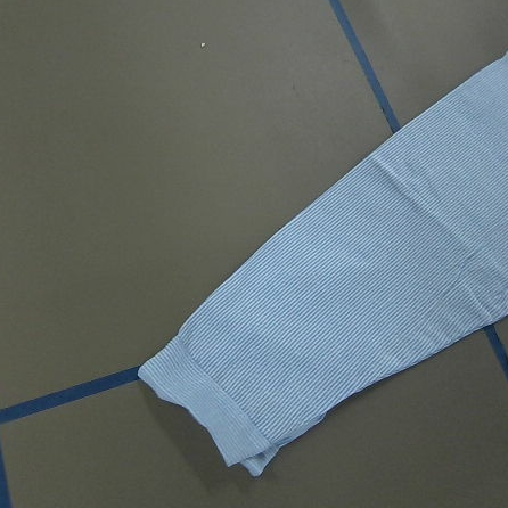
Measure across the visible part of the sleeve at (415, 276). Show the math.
Actual span ≈ 16.6 cm
Opposite edges: (344, 178), (460, 337)
Apparent span = √((460 − 344)² + (337 − 178)²) = 197 px
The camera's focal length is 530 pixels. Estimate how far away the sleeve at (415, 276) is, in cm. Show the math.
Depth = focal length × actual span / apparent span = 530 × 16.6 / 197 = 44.7 cm
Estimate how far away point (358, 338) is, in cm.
43.0
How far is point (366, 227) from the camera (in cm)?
46.5
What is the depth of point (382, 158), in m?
0.487
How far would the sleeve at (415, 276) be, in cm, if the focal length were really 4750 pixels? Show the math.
Depth = focal length × actual span / apparent span = 4750 × 16.6 / 197 = 400.3 cm
